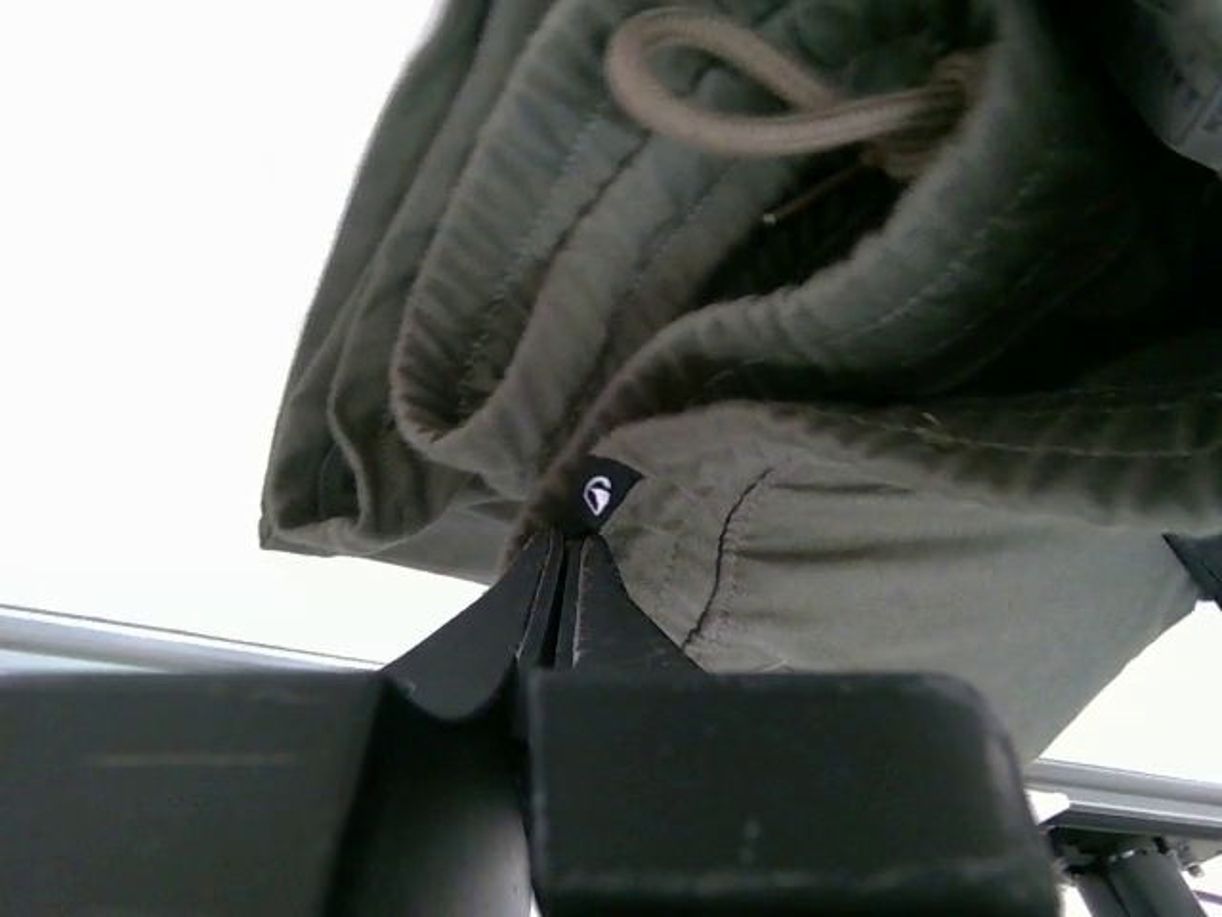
Report the depth value at the small black tag seen at [604, 482]. Use mm. Answer: 143
What's the as-the-crow-flies distance from the small black tag seen at [604, 482] to the drawstring seen at [905, 125]? Use mm. Answer: 78
What's the camera depth reading for the drawstring seen at [905, 125]? Use mm. Answer: 117
Give an estimate of the overall length of the small black tag seen at [604, 482]. Use mm. Answer: 16
